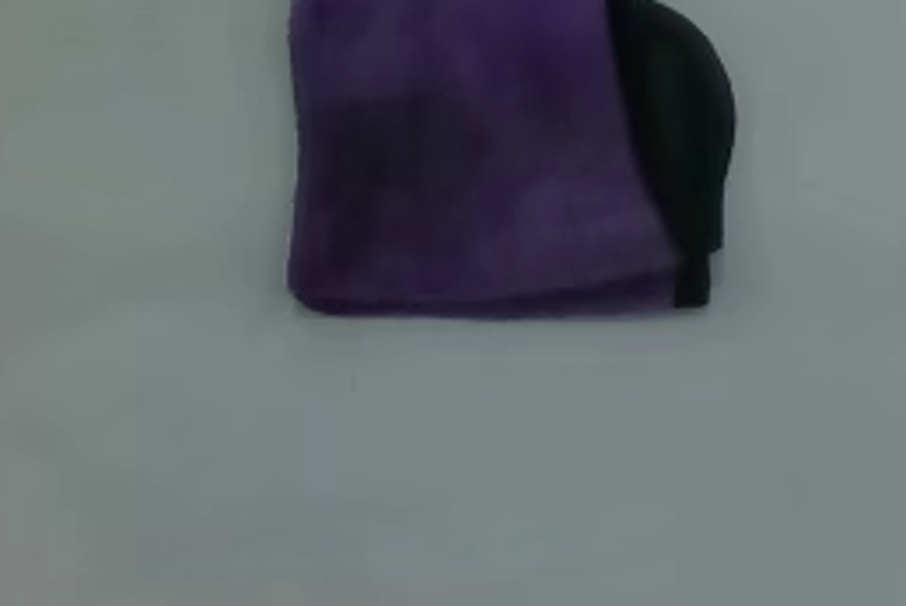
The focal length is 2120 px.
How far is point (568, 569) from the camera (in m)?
0.516
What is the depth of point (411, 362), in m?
0.549
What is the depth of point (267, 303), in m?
0.561
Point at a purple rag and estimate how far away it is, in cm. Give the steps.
Pixel: (508, 124)
Opposite edges: (295, 91), (729, 91)
Span in pixels = 729 - 295 = 434 px
Actual span ~ 12.0 cm
Depth = focal length * actual span / span in pixels = 2120 * 12.0 / 434 = 58.6 cm
